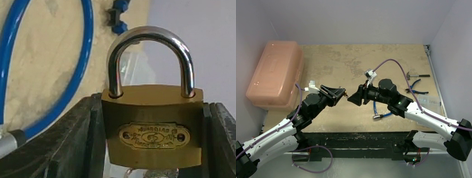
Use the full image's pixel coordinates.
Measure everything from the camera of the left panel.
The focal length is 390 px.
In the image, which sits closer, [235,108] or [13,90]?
[13,90]

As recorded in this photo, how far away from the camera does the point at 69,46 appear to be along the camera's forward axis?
524 millimetres

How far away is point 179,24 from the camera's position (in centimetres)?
81.7

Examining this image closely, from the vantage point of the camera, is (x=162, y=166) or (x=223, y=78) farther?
(x=223, y=78)

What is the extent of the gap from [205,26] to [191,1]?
0.066 m

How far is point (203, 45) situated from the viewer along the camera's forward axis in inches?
31.22

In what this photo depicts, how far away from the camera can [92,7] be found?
21.63 inches

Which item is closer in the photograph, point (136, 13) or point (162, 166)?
point (162, 166)

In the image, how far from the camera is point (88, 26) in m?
0.554

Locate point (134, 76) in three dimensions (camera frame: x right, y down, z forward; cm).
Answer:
(3.0, -2.2, 66.5)

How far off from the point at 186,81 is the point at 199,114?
12 mm

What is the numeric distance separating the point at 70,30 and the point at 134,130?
0.404 metres

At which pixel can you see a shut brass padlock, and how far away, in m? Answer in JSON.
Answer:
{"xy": [152, 136], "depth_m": 0.137}

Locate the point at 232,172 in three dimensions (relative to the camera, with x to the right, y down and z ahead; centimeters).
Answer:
(2.4, 1.7, 8.0)

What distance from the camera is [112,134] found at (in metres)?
0.140

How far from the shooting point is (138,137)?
5.42 inches

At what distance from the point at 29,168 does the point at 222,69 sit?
729 mm

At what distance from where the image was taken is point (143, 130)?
136 mm
